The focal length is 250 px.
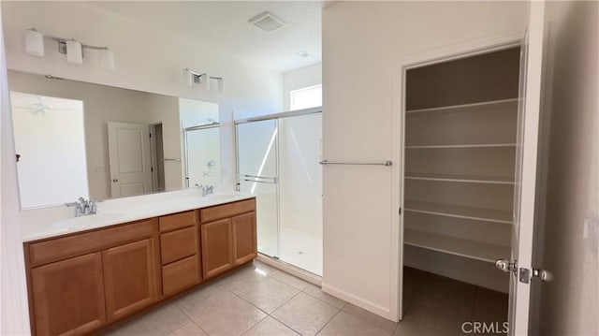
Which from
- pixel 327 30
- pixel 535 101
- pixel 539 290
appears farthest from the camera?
pixel 327 30

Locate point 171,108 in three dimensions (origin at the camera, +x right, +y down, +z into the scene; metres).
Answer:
(-1.41, -0.66, 2.81)

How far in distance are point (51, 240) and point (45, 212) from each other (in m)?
0.50

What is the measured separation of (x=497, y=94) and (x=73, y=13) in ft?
12.5

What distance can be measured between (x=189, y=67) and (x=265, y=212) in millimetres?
2097

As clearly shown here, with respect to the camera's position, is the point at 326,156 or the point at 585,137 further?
the point at 326,156

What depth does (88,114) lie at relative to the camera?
7.43 feet

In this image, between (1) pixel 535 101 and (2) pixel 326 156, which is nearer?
(1) pixel 535 101

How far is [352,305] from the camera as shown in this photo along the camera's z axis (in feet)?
7.50

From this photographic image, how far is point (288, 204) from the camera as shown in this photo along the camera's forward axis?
4160 mm

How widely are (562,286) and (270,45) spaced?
3.15m

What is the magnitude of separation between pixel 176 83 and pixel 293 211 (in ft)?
8.09

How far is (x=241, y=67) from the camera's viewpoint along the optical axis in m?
3.45

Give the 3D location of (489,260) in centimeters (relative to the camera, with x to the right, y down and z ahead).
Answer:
(152, 74, 203)

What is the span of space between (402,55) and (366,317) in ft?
6.89

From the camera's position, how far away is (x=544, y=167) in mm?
1466

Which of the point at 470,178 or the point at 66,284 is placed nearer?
the point at 66,284

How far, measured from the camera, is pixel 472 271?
260cm

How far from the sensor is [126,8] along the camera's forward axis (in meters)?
2.24

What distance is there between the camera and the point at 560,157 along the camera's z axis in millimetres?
1299

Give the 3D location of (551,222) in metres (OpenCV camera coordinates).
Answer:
(1.39, 0.30, 1.40)

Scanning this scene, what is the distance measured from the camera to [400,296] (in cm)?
204

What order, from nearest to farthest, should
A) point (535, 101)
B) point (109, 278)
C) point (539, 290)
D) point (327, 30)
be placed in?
point (535, 101) < point (539, 290) < point (109, 278) < point (327, 30)
